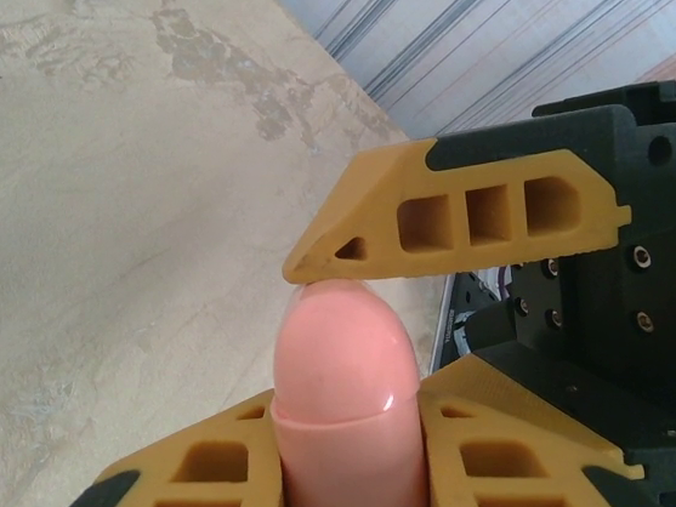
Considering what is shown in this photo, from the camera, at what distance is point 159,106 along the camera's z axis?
35.1 cm

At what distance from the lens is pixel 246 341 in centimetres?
30.8

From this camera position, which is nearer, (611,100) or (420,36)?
(611,100)

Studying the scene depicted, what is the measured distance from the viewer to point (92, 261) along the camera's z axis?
266mm

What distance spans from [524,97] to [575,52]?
0.077m

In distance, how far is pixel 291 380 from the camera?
0.064 meters

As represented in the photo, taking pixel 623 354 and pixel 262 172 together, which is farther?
pixel 262 172

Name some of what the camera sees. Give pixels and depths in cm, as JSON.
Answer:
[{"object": "pink charging case", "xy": [347, 352], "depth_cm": 6.2}]

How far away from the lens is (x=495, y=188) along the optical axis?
3.48 inches

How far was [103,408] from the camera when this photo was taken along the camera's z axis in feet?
0.774

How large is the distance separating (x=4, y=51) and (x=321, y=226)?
303 mm

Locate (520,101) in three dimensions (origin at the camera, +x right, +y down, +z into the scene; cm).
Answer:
(24.1, -20.2, 61.2)

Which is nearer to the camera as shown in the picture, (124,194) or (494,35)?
(124,194)

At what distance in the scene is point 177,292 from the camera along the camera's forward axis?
292 millimetres

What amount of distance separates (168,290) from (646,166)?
260mm

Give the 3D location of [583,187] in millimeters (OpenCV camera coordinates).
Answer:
(45, -12, 85)

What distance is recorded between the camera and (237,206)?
35.7 cm

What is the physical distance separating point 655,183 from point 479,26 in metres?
0.565
